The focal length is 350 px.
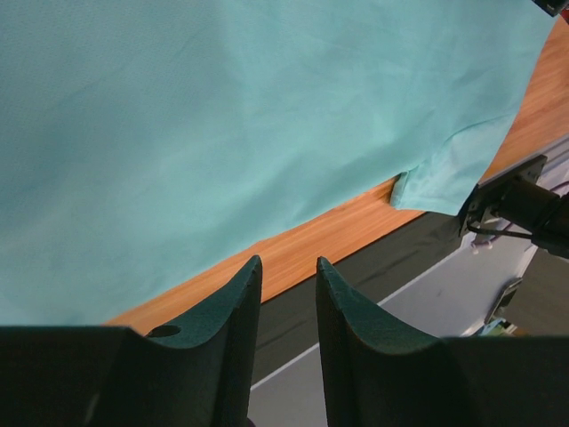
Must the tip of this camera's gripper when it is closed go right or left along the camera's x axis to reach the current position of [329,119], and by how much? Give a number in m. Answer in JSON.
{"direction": "right", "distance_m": 0.030}

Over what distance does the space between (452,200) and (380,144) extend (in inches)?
7.21

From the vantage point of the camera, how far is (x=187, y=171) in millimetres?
212

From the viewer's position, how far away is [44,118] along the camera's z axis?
0.518ft

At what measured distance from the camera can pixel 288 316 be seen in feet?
1.180

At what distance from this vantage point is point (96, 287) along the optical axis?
21.9 centimetres

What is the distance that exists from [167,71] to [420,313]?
0.562 meters

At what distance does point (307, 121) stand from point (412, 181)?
17.0 centimetres

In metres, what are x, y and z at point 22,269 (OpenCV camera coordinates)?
(-0.146, 0.029, 0.187)

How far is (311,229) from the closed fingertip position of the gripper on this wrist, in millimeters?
167

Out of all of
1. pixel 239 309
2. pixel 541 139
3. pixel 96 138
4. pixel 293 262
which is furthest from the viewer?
pixel 541 139

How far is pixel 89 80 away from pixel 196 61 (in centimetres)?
5.3

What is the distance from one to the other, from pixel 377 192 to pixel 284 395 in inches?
11.50

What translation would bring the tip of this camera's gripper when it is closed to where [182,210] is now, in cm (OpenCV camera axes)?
(-6.9, -2.4, 7.5)

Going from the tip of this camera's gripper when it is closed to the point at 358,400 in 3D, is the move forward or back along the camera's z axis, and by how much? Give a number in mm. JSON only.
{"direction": "back", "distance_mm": 91}

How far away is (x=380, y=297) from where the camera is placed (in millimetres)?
464

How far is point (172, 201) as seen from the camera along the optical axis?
21.7 cm

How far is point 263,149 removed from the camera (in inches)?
9.26

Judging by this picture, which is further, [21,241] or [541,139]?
[541,139]

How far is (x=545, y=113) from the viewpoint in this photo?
47.7 cm

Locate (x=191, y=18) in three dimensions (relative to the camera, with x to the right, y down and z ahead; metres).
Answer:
(-0.049, -0.098, 0.171)

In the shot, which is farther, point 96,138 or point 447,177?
point 447,177

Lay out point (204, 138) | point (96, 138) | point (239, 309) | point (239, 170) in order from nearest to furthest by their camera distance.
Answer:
point (239, 309)
point (96, 138)
point (204, 138)
point (239, 170)

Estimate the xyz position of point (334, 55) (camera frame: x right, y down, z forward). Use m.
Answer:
(0.029, -0.106, 0.229)

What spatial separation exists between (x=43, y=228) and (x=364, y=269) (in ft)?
1.033

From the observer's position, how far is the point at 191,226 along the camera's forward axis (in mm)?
234

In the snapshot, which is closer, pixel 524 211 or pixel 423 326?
pixel 524 211
